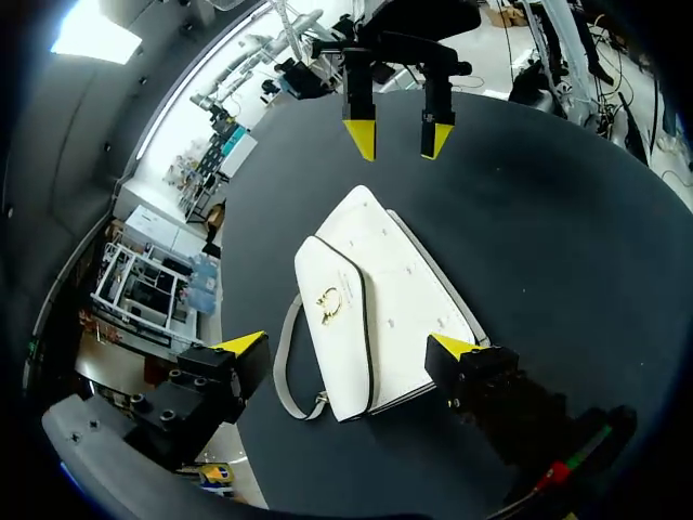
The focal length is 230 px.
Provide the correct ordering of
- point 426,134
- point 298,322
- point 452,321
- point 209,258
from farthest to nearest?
point 209,258, point 298,322, point 426,134, point 452,321

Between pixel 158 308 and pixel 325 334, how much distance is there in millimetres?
3983

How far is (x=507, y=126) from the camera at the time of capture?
0.672 ft

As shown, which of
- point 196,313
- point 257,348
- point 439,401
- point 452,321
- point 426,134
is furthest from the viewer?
point 196,313

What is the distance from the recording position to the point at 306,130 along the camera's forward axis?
26.94 inches

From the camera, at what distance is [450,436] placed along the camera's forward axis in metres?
0.132

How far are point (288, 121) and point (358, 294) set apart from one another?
3.656ft

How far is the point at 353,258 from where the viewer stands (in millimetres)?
208

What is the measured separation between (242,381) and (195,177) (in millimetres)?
5888

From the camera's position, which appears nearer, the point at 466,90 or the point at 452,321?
the point at 452,321

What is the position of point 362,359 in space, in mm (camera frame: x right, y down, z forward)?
(12, 76, 160)

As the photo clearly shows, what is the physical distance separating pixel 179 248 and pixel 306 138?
448.2 cm

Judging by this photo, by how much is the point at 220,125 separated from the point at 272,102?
1264mm

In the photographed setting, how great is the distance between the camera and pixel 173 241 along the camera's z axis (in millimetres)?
3747

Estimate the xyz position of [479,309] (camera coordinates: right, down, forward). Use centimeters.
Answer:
(11.3, 4.4, 16.9)

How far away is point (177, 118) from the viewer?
3534 mm

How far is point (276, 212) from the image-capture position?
1.720 feet

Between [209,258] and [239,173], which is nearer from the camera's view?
[239,173]

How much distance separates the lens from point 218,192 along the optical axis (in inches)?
185.40

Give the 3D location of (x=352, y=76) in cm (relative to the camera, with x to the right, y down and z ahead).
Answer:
(0.5, -14.3, 13.9)

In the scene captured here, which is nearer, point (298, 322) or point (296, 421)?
point (296, 421)

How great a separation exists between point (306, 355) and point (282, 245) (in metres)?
0.233

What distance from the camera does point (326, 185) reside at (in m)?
0.417
